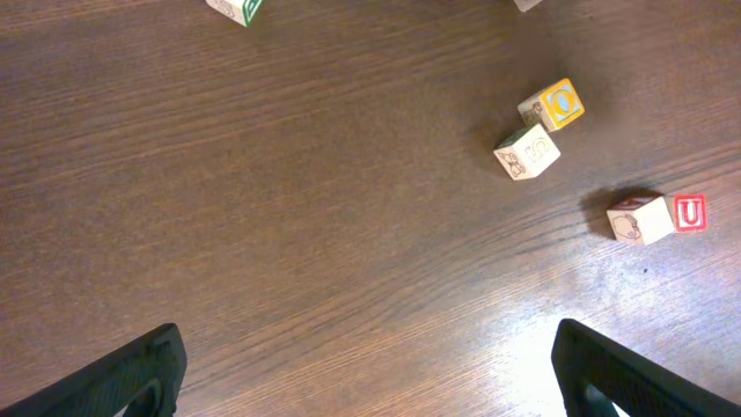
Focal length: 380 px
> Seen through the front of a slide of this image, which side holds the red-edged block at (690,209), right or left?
right
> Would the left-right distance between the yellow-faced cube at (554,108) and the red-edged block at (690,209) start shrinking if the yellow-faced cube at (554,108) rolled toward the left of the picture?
no
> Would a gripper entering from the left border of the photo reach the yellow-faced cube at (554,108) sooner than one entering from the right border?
no
